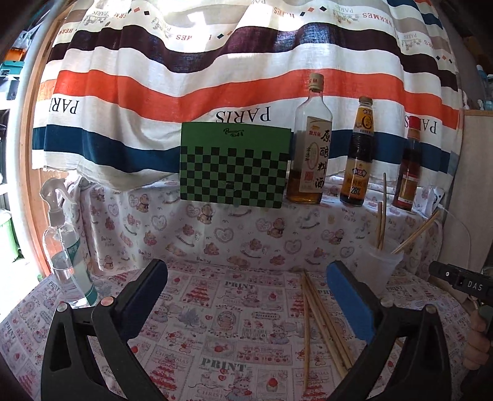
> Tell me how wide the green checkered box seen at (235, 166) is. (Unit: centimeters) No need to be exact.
Maybe 17 cm.
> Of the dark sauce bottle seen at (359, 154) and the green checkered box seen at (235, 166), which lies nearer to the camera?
The green checkered box is nearer the lens.
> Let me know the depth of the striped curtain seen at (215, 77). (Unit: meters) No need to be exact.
Roughly 0.29 m from the viewpoint.
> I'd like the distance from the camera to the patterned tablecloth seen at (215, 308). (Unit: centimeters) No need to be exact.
I'd estimate 26 cm.
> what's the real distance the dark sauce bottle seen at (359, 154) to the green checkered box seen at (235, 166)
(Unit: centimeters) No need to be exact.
26 cm
